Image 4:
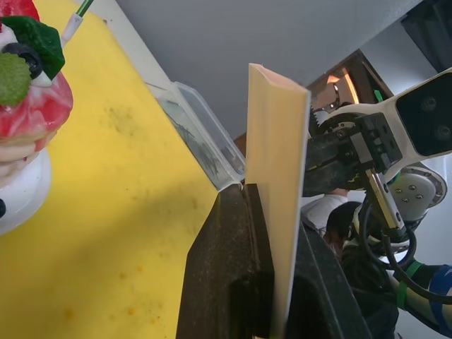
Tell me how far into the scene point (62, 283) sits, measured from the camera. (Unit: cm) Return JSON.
{"value_cm": 15.6}
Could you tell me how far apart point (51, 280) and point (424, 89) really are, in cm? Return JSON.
{"value_cm": 23.1}
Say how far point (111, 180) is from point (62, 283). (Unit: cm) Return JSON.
{"value_cm": 10.5}
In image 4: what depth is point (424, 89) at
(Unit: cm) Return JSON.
{"value_cm": 15.4}
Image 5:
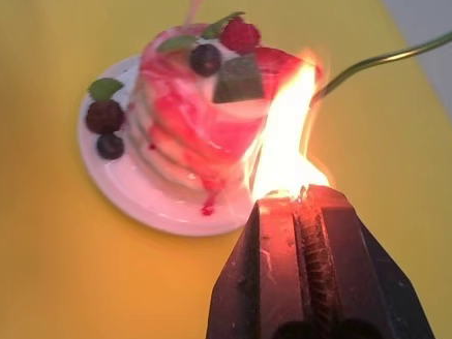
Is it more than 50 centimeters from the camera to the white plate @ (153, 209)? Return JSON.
{"value": false}
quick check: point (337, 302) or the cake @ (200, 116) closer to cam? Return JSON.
{"value": "point (337, 302)"}
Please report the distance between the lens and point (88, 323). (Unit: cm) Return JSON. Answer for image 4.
{"value_cm": 15.5}
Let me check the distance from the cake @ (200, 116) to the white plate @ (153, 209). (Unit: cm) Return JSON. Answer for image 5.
{"value_cm": 6.0}
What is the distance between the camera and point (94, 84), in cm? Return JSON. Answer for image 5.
{"value_cm": 23.2}
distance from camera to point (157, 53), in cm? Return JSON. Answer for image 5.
{"value_cm": 18.6}
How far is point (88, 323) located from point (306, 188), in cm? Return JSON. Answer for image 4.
{"value_cm": 14.1}
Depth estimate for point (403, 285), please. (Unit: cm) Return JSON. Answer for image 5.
{"value_cm": 6.6}
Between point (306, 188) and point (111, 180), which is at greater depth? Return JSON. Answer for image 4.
{"value": "point (111, 180)"}
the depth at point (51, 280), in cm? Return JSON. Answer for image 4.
{"value_cm": 15.2}
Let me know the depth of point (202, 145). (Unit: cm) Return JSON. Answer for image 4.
{"value_cm": 46.1}
